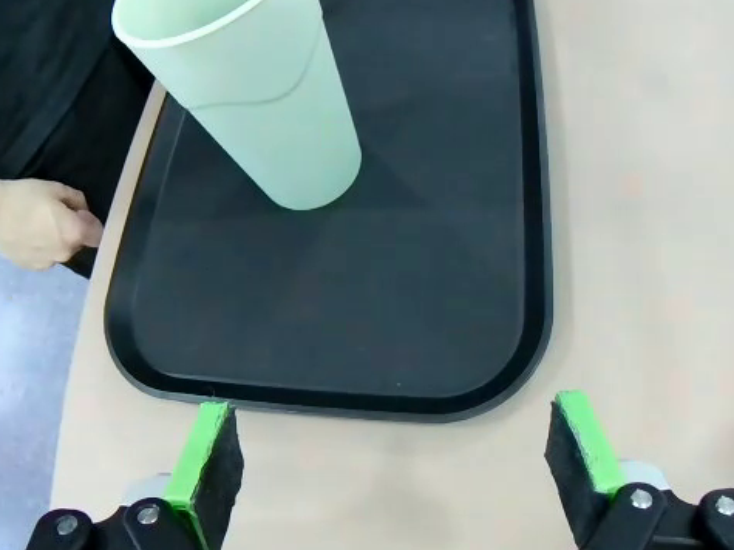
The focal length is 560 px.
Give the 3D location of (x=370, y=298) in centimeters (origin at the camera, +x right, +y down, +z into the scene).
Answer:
(0.2, 1.3, 30.8)

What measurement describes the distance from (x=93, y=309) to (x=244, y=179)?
136 millimetres

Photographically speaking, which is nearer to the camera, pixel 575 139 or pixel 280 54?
pixel 280 54

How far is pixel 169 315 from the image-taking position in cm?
33.2

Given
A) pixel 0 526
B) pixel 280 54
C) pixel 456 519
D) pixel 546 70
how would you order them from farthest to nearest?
pixel 0 526, pixel 546 70, pixel 456 519, pixel 280 54

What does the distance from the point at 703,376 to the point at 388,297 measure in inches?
6.97

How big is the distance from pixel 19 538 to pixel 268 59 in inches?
64.83

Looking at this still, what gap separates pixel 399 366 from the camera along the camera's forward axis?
0.290 m

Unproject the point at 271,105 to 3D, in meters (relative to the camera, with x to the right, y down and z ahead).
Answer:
(-0.043, -0.075, 0.238)

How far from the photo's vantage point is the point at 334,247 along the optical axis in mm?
323

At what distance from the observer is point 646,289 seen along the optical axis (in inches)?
10.90

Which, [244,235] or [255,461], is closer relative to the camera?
[255,461]

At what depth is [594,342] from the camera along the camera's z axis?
0.274 m

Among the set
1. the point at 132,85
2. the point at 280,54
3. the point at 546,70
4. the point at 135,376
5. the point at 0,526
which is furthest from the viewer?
the point at 0,526

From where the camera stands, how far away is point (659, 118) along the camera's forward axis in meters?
0.310

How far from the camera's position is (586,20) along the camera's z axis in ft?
1.143

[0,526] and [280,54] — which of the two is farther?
[0,526]

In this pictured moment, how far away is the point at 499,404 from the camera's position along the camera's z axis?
26.2 centimetres

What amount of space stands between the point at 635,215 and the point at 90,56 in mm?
499

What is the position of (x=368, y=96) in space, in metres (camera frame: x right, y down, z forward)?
(0.000, -0.118, 0.358)

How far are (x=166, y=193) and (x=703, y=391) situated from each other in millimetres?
354

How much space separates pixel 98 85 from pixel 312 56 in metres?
0.367

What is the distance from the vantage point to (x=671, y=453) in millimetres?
244
